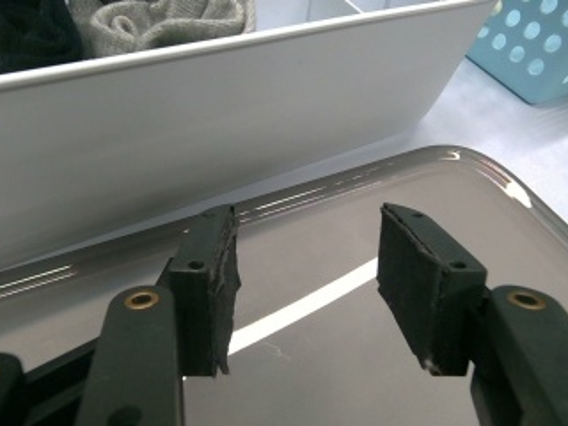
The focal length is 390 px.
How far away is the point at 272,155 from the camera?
165 mm

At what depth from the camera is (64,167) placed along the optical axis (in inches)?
4.38

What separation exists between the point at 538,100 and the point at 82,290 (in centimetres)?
28.0

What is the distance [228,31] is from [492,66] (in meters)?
0.220

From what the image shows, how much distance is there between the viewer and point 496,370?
6.3cm

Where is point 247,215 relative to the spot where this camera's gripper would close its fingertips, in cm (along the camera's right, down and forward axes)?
(-2.1, -0.1, 5.4)

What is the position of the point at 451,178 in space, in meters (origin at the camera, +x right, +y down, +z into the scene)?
(0.085, -0.018, 0.200)

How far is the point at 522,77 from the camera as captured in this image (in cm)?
25.2

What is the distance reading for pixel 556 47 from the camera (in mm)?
230

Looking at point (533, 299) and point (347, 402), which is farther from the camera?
point (347, 402)

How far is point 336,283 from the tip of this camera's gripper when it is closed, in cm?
5.2

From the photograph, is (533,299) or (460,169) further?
(460,169)

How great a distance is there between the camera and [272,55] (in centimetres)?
11.9

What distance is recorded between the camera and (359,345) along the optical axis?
0.140 meters

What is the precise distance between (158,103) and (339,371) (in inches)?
4.15

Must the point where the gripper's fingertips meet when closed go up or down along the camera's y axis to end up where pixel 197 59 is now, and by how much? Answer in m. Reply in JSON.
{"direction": "up", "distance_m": 0.044}

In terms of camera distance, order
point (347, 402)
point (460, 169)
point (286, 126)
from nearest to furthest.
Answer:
point (347, 402)
point (286, 126)
point (460, 169)

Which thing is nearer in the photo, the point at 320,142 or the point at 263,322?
the point at 263,322

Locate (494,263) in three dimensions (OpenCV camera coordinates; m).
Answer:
(0.092, 0.022, 0.172)

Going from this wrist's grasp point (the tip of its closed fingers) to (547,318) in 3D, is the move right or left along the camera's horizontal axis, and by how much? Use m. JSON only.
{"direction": "right", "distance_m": 0.037}

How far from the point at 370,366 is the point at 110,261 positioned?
0.102 meters

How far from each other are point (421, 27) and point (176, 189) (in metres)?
0.112

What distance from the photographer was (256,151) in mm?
156

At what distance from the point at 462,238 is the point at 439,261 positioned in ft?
0.390

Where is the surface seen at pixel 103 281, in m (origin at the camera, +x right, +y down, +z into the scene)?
(-0.066, 0.025, 0.138)

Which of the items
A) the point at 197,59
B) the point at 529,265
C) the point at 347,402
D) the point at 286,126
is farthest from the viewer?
the point at 529,265

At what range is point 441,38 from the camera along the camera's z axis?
6.35 inches
